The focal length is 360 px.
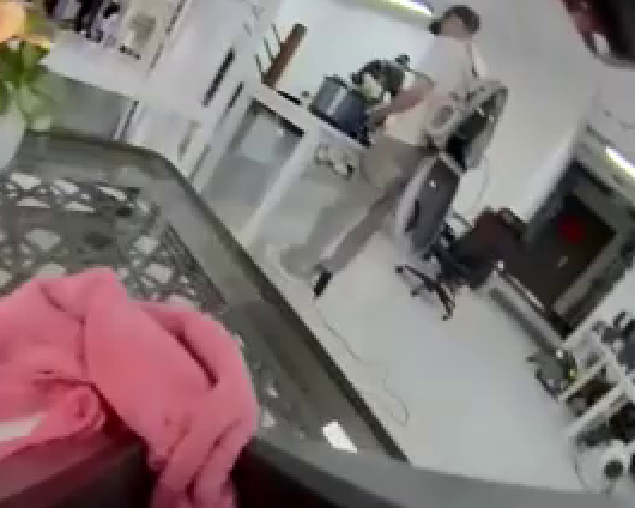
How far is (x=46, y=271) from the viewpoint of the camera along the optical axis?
186 mm

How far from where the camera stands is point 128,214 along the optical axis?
0.29m

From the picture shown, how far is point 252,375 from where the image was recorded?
241 millimetres

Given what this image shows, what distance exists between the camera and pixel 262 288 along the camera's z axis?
32.4 centimetres

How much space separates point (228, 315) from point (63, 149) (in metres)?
0.25

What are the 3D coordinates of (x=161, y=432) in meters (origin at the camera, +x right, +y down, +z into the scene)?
(-0.039, 0.049, 0.084)

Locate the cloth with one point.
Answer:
[94,370]

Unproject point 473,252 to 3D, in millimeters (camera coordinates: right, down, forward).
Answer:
(1432, -13, 3469)

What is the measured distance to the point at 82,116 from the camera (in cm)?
150.8

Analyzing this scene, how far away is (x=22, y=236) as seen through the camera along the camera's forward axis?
191 mm

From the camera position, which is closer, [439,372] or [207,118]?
[207,118]

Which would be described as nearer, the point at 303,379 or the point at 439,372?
the point at 303,379

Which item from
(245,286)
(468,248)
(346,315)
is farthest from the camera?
(468,248)

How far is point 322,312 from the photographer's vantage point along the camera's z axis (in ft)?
6.59

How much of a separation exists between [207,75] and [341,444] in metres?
1.62

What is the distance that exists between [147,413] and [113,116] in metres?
1.98

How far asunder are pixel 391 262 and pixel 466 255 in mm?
680

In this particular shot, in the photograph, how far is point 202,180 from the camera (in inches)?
78.71
